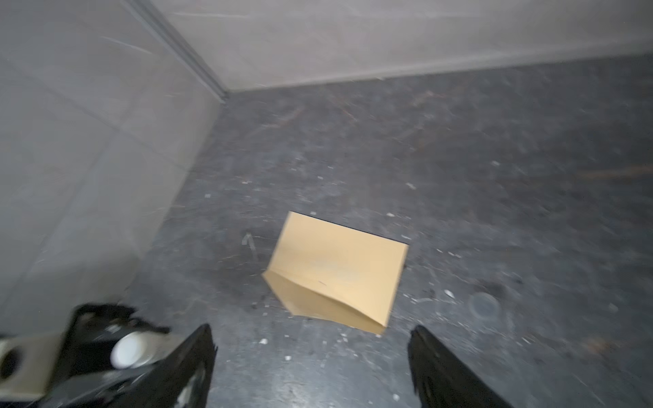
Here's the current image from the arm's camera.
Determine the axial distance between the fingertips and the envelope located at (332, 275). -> 21.3cm
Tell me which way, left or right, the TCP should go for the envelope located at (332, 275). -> Right
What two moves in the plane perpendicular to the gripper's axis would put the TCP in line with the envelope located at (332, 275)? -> 3.4cm right and 16.9cm down
